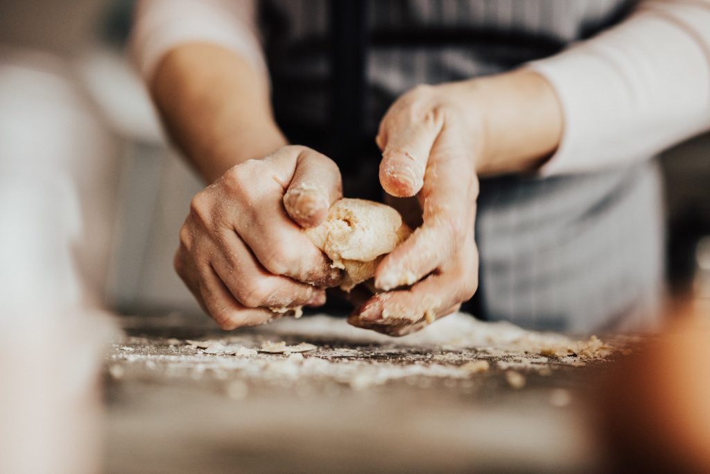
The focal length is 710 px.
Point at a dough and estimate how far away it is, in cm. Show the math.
Position in the image: (358, 237)
Edge pixels: (325, 254), (399, 215)
Apparent size = sqrt((399 - 325)^2 + (254 - 215)^2) = 84 px
Actual size: about 4.2 cm
Distance = focal length * actual size / apparent size = 710 * 4.2 / 84 = 35.5 cm
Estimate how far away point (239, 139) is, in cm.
45.3
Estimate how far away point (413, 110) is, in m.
0.384
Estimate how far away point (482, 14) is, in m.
0.516
